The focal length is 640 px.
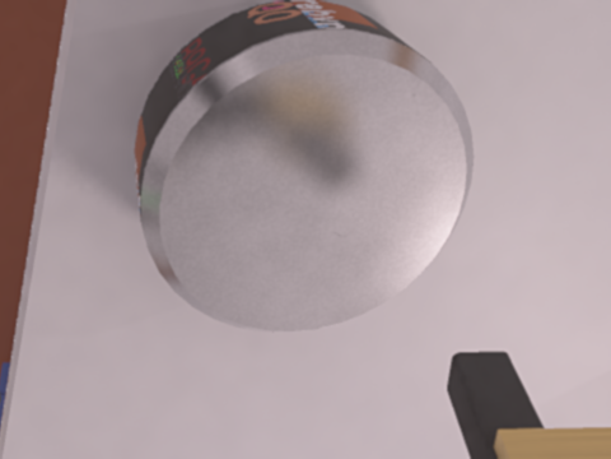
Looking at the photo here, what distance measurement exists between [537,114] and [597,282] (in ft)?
0.282

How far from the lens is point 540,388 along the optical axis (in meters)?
0.282

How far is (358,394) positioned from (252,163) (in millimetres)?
137

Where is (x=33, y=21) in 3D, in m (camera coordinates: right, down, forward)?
(-0.359, -0.276, 0.833)

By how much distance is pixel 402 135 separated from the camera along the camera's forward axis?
0.498 ft

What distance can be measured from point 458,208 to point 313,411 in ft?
0.387

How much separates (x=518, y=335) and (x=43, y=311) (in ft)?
0.583

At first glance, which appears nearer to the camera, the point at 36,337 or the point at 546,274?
the point at 36,337

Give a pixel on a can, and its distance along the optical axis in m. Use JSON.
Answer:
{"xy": [298, 166], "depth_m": 0.148}

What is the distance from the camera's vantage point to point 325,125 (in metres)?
0.145

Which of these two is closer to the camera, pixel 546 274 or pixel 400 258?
pixel 400 258

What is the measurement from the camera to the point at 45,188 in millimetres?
172

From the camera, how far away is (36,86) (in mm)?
878

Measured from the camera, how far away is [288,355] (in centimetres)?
23.0

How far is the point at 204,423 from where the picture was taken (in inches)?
9.38

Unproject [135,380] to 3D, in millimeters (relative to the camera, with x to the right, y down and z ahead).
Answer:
(-58, 52, 218)

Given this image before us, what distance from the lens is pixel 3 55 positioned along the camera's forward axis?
84.5cm

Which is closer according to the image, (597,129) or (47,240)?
(47,240)
